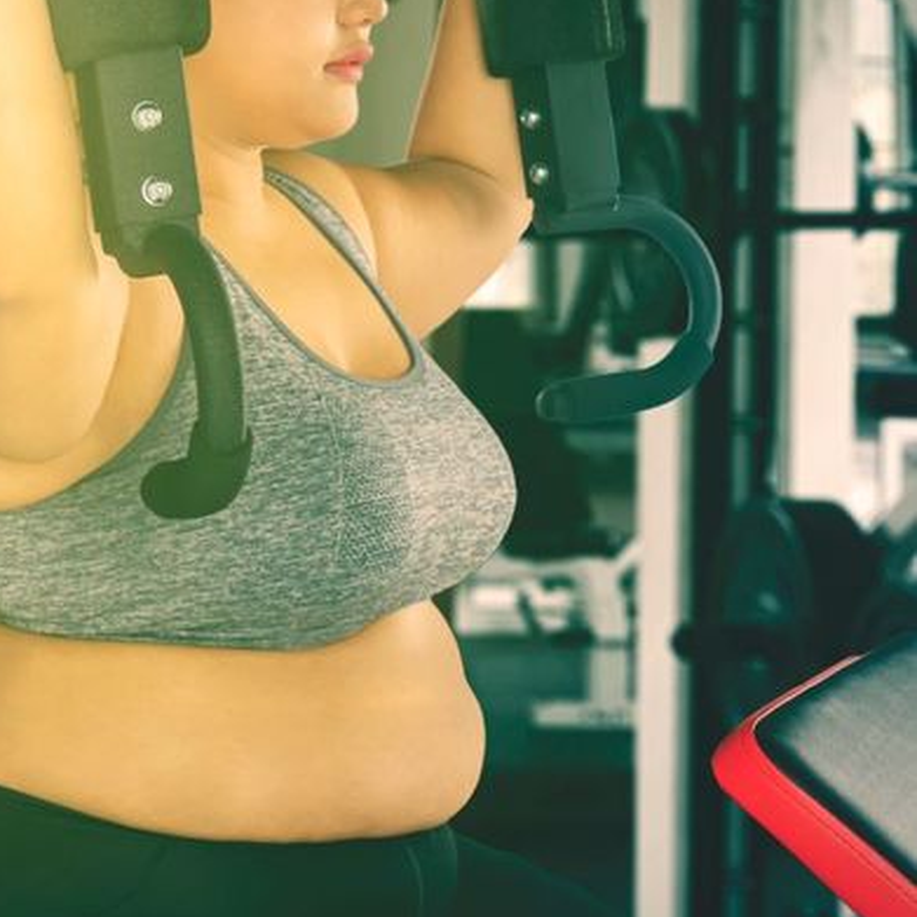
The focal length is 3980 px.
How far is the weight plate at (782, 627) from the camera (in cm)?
465.3
